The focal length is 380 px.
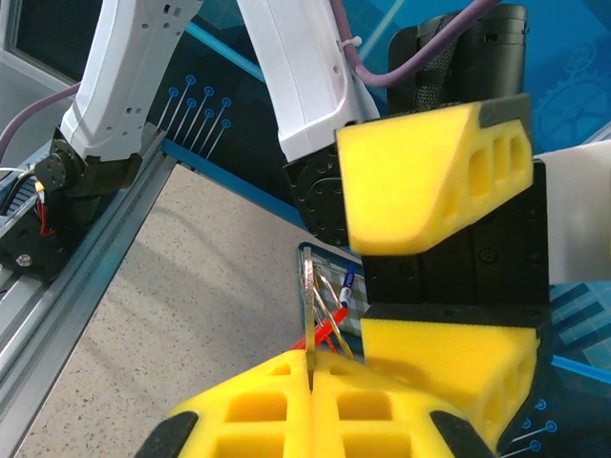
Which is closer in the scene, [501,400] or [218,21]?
[501,400]

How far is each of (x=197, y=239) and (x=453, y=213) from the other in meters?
0.566

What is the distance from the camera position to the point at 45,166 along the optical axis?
1.299 ft

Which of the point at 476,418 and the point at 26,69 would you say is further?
the point at 26,69

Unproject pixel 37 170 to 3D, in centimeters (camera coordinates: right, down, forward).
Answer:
(-29.5, -6.9, 40.6)

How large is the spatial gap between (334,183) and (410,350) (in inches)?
5.06

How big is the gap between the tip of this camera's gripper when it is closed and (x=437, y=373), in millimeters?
36

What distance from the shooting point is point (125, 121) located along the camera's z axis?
38.0cm

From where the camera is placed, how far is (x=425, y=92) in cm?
19.7

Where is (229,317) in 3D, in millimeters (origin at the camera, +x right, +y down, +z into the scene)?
(-111, 122, 539)

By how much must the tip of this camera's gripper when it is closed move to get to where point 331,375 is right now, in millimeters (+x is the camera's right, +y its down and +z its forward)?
(4, -5, -16)

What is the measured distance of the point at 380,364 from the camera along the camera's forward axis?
0.111 meters

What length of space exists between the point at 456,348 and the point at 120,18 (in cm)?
34.9

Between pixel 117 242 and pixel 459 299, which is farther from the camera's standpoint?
pixel 117 242

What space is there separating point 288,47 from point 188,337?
1.246 feet

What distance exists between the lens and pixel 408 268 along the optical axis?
0.487 ft

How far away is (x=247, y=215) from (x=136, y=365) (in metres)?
0.362

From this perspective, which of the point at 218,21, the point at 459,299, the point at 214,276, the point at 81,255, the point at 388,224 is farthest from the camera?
the point at 218,21

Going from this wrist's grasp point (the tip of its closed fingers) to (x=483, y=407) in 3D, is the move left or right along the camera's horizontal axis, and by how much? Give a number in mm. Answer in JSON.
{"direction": "right", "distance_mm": 43}

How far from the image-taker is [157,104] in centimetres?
70.8

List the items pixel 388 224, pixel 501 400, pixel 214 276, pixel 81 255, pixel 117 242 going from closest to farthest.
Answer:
pixel 388 224
pixel 501 400
pixel 81 255
pixel 117 242
pixel 214 276

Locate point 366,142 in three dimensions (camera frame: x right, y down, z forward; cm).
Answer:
(1.3, -2.0, 8.5)

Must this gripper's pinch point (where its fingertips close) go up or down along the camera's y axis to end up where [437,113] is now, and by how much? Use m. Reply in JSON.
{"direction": "up", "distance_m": 0.061}

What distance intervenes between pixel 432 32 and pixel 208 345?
436 millimetres

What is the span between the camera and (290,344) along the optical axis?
57.1cm

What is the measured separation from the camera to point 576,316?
66.1 cm

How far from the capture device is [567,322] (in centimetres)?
66.7
